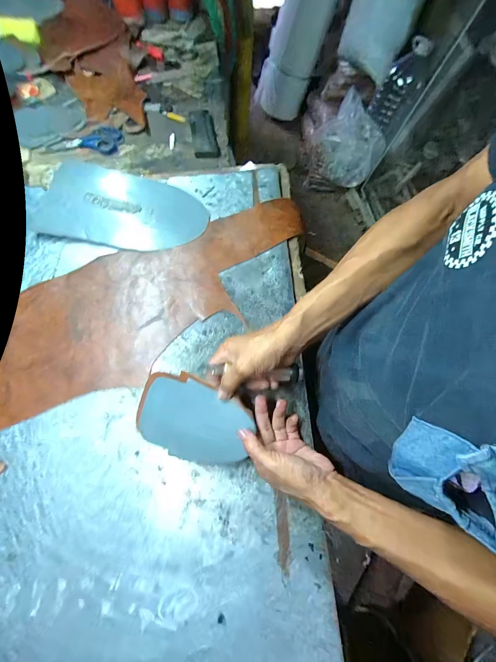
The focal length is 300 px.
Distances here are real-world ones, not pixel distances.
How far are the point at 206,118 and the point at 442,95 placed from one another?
1362 mm

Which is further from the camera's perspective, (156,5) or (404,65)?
(404,65)

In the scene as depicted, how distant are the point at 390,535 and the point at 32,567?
42.6 centimetres

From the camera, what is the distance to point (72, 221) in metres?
0.55

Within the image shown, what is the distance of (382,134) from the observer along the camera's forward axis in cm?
154.1

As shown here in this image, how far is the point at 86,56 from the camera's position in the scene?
77.1 cm

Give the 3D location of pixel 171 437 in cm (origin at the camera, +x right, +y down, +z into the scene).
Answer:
(-10.3, 14.5, 40.8)

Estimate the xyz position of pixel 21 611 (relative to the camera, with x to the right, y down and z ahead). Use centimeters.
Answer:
(-26.8, 33.1, 35.4)

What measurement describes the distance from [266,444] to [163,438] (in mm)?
141

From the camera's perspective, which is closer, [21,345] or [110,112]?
[21,345]

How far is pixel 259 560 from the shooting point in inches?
14.73

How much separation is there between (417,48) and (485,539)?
1863 millimetres

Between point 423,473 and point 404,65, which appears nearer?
point 423,473

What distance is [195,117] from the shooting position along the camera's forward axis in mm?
679

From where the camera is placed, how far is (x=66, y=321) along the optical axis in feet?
1.60

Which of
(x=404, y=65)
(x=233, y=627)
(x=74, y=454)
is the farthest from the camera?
(x=404, y=65)

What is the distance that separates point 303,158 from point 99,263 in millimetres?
1602

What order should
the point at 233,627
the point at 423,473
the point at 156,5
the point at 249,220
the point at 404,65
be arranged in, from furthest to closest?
the point at 404,65 > the point at 156,5 > the point at 249,220 > the point at 233,627 > the point at 423,473

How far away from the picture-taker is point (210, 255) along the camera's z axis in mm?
535

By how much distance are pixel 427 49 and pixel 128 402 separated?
1815 mm

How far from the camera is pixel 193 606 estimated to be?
357 millimetres

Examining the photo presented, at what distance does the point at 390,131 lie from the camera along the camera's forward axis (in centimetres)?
152.9

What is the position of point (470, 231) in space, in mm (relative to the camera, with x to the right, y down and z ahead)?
(172, -77, 233)
